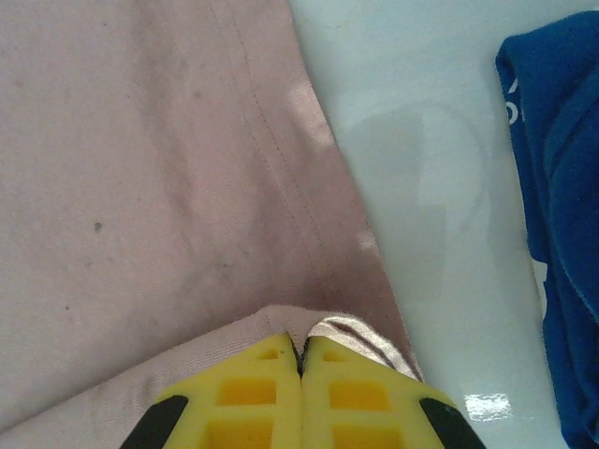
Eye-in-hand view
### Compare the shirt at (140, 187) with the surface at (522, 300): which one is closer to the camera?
the surface at (522, 300)

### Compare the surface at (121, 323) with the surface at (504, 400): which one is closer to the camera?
the surface at (504, 400)

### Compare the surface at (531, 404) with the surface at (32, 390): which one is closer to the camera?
the surface at (531, 404)

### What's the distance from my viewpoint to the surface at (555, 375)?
12.8cm

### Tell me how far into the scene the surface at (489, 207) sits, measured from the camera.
12.6cm

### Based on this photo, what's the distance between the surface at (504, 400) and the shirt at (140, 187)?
16.6cm

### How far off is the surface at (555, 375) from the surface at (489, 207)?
6.4cm

